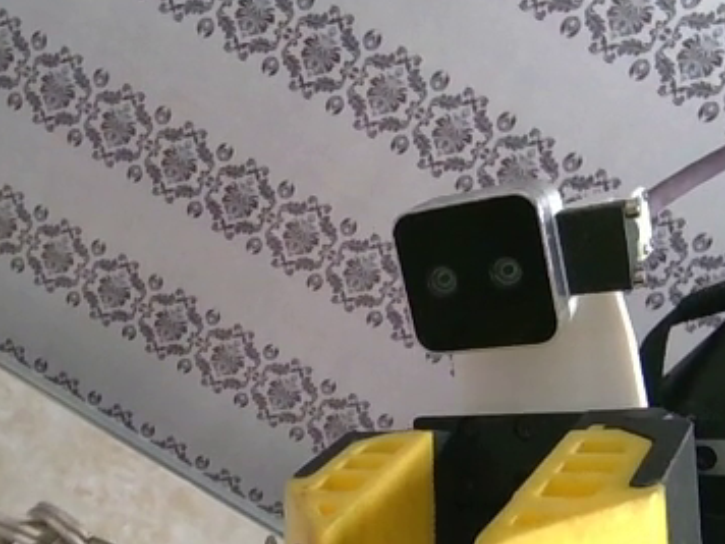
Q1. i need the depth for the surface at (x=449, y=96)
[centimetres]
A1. About 63.7 cm.

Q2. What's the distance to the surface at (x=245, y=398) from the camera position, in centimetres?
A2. About 71.7 cm.

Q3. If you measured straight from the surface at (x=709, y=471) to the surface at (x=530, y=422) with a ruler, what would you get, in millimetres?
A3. About 43 mm.

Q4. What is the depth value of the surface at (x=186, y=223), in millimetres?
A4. About 678 mm.

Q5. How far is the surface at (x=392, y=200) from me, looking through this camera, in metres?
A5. About 0.661 m.

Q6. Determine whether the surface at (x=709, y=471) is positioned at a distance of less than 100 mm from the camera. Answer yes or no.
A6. No.

